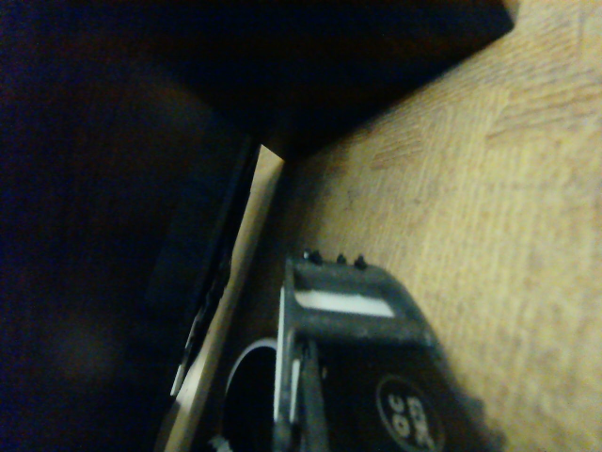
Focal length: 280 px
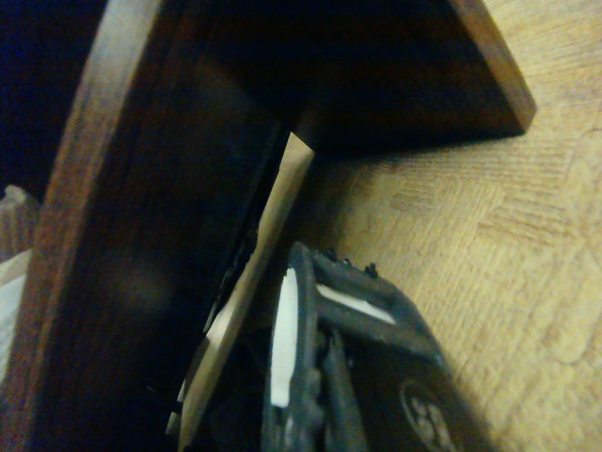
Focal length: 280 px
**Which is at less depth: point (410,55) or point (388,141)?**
point (410,55)

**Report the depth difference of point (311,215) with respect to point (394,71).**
about 5.9 inches

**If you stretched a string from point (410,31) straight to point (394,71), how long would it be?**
about 0.9 inches

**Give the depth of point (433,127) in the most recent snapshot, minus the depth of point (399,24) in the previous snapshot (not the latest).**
1.4 inches

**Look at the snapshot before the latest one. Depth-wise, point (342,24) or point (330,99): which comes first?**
point (342,24)

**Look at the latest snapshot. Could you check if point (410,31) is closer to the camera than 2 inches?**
no

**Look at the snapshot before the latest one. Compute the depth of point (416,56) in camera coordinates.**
about 4.3 inches

